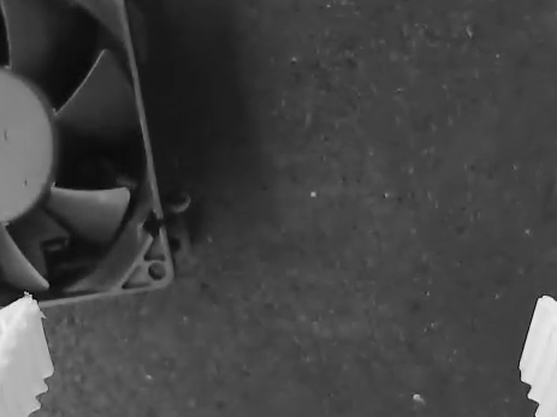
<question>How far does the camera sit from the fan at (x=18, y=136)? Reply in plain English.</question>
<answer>I'd estimate 16.6 centimetres.</answer>
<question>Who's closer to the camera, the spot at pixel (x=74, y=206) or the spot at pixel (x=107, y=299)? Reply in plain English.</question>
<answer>The spot at pixel (x=74, y=206) is nearer.</answer>
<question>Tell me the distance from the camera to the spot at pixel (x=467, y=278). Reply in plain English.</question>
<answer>I'd estimate 20.7 centimetres.</answer>
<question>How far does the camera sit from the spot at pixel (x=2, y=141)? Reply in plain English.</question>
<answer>Around 16.6 centimetres.</answer>
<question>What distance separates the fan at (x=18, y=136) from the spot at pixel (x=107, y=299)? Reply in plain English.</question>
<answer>Looks like 6.6 centimetres.</answer>
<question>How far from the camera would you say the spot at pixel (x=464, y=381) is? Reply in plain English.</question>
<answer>21.5 centimetres.</answer>
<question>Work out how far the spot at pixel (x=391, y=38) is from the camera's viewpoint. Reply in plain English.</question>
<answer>Somewhere near 19.2 centimetres.</answer>
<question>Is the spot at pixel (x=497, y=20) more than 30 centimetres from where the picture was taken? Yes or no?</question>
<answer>No.</answer>
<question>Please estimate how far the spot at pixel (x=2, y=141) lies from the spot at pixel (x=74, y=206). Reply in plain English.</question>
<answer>Roughly 2.7 centimetres in a straight line.</answer>
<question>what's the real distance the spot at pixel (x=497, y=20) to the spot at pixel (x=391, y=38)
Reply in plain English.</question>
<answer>Looks like 3.6 centimetres.</answer>
